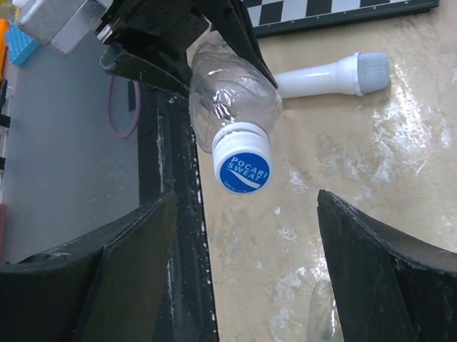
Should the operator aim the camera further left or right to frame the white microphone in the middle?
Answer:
right
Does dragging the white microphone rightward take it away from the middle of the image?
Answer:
yes
